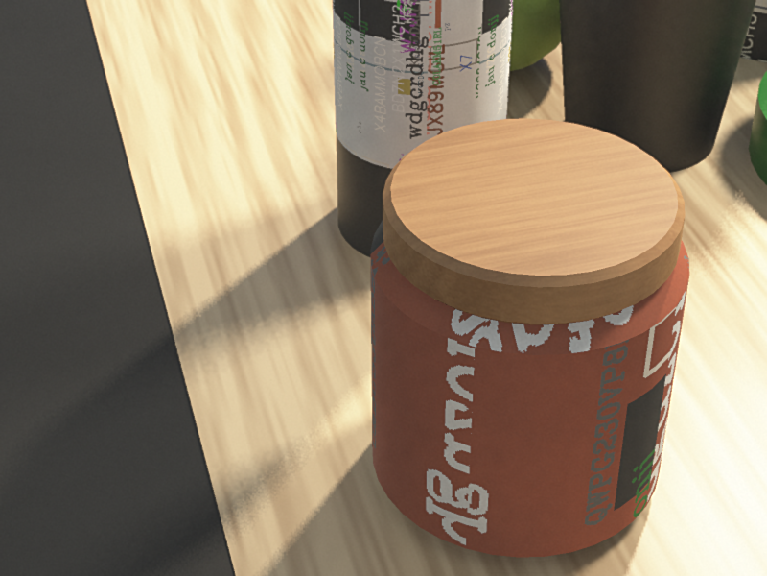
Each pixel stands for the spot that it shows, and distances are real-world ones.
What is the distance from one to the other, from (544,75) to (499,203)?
0.877 ft

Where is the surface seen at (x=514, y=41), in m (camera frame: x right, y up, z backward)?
(0.053, 0.100, -0.594)

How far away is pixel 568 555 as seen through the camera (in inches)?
15.98

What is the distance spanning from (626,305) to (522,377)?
31 mm

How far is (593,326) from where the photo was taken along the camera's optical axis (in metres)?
0.357

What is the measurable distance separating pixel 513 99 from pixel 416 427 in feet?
0.842

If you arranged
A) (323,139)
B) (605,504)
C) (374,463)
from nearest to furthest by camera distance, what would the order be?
(605,504)
(374,463)
(323,139)

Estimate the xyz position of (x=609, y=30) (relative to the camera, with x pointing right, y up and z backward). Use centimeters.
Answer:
(8.2, 9.3, -52.7)

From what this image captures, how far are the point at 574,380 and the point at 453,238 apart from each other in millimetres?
46

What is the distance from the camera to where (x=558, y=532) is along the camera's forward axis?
0.393 metres

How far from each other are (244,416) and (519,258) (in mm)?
134

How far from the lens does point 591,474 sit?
38.3cm

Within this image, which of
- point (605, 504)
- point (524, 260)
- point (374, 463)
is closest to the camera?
point (524, 260)

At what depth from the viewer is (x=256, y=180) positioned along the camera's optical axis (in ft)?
1.840

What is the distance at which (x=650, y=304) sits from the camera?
14.37 inches

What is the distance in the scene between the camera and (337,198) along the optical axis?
1.806ft

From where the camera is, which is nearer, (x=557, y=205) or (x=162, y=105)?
(x=557, y=205)

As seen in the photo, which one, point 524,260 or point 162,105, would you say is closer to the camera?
point 524,260

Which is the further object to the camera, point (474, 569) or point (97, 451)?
point (97, 451)

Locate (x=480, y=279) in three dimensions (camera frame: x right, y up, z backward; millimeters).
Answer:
(23, 2, -349)

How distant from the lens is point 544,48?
23.82 inches

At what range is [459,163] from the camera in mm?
387

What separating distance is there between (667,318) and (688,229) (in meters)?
0.172
